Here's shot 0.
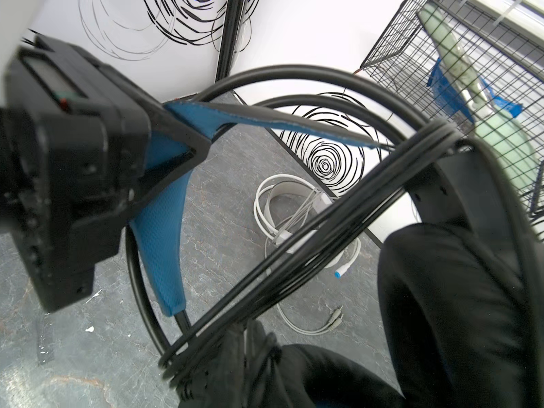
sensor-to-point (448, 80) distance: 34.6cm
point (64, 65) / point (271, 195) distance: 47.6cm
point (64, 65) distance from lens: 6.6cm
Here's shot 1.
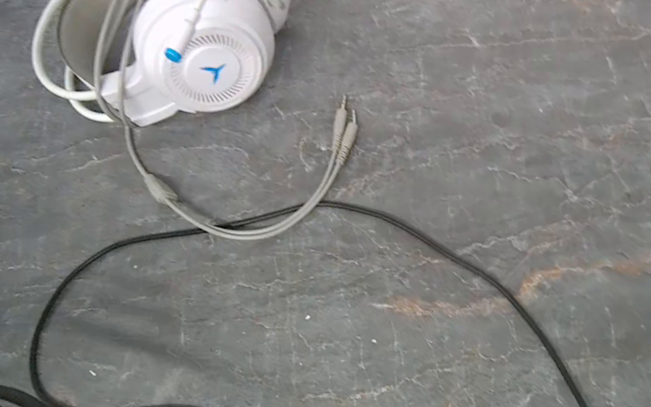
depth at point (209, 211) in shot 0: 47.9cm
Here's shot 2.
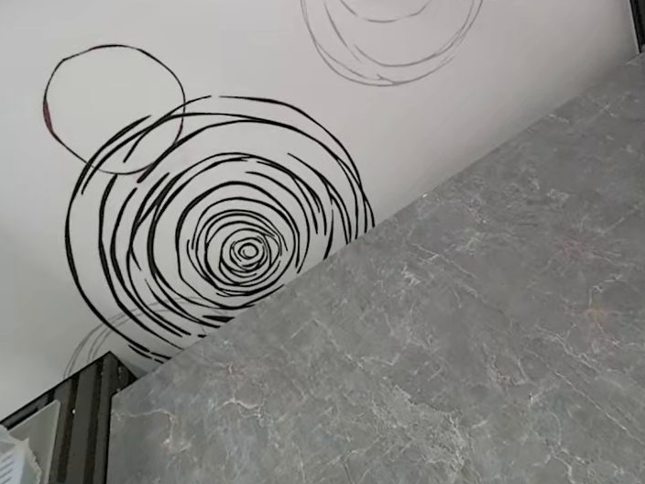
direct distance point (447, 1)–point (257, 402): 42.9cm
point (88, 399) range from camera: 68.6cm
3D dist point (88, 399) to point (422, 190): 41.7cm
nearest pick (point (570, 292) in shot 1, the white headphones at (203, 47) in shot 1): point (570, 292) in shot 1
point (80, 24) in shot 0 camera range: 39.1cm
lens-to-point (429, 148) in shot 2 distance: 71.4cm
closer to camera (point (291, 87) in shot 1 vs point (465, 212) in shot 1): point (465, 212) in shot 1
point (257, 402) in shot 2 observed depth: 55.2cm
